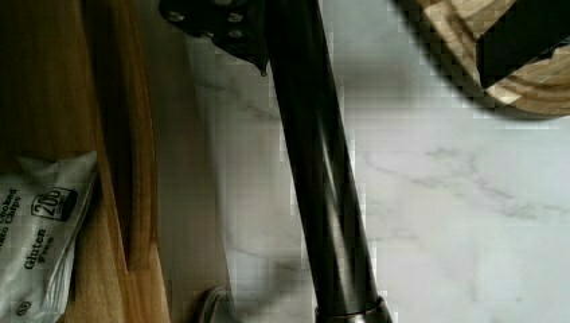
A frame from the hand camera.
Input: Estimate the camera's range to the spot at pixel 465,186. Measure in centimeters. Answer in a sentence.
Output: The estimated depth of the spot at pixel 465,186 from the camera is 22.5 cm.
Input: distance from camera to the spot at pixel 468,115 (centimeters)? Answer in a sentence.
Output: The camera sees the spot at pixel 468,115 at a depth of 22.7 cm.
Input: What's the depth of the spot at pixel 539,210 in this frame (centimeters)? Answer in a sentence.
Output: Looking through the camera, the spot at pixel 539,210 is about 22.4 cm away.
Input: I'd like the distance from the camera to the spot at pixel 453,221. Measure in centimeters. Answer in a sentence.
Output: The range from the camera to the spot at pixel 453,221 is 22.4 cm.
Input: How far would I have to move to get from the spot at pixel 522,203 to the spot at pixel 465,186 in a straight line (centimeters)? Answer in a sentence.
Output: The straight-line distance between the spot at pixel 522,203 and the spot at pixel 465,186 is 3.2 cm.
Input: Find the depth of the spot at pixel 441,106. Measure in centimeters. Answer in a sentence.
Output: The camera is separated from the spot at pixel 441,106 by 22.7 cm.
